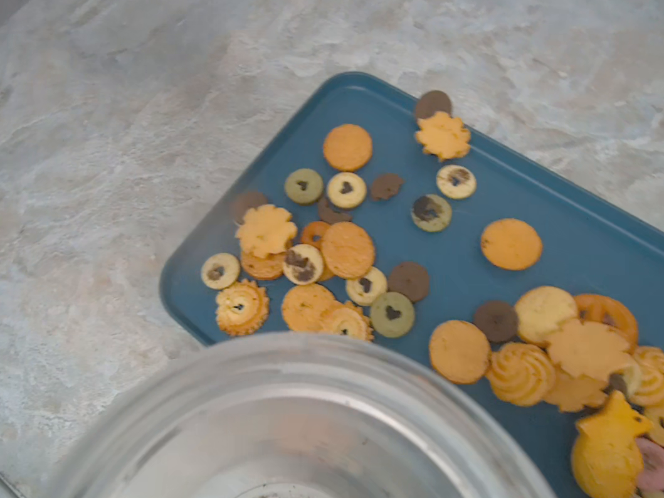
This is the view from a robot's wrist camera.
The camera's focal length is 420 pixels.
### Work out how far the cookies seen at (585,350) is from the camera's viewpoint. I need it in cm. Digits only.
27.8

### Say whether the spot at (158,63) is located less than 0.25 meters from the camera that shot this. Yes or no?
No.

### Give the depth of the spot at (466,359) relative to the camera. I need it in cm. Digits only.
29.5

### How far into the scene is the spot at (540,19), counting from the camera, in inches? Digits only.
18.2

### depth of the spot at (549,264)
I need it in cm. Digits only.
34.4

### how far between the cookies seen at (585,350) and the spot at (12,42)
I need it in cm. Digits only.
58.8

